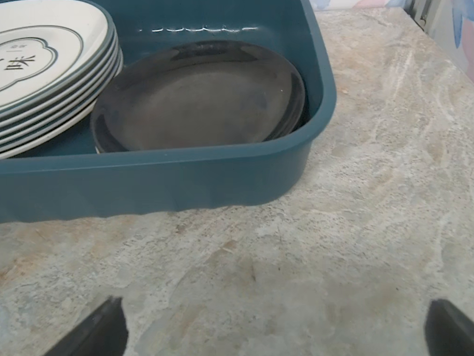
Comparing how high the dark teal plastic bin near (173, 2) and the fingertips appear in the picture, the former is higher.
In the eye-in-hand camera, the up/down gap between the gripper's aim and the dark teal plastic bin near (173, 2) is 6 centimetres up.
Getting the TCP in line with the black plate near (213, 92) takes 5 centimetres to the left and 0 centimetres up.
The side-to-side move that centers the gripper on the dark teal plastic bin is 10 centimetres to the left.
